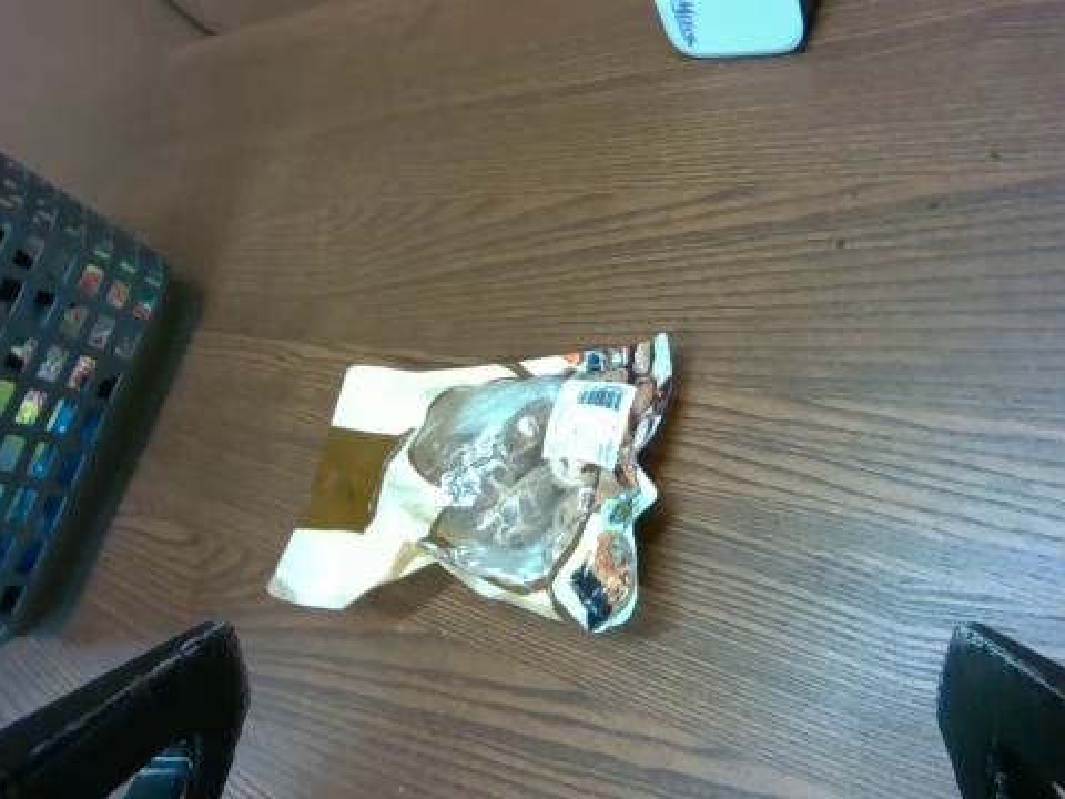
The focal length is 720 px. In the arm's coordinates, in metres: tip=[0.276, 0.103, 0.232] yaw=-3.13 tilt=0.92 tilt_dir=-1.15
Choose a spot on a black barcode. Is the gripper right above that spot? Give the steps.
Black barcode: pixel (602, 396)
Spot straight below the gripper: (863, 680)
Error right in the image ≈ -0.107 m
Error up in the image ≈ 0.136 m
Image right, in the arm's axes = (cos(yaw), sin(yaw)) = (cos(-3.13), sin(-3.13)) = (-1.000, -0.012)
Image up, in the arm's axes = (-sin(yaw), cos(yaw)) = (0.012, -1.000)
Move = error right · image right + error up · image up = -0.107 · (-1.000, -0.012) + 0.136 · (0.012, -1.000) = (0.109, -0.135) m
New position = tip + move = (0.276, 0.103) + (0.109, -0.135) = (0.385, -0.032) m
Distance to move = √(0.109² + (-0.135)²) = 0.174 m
Lined up (within 0.02 m)? 0.174 ≥ 0.02, so no
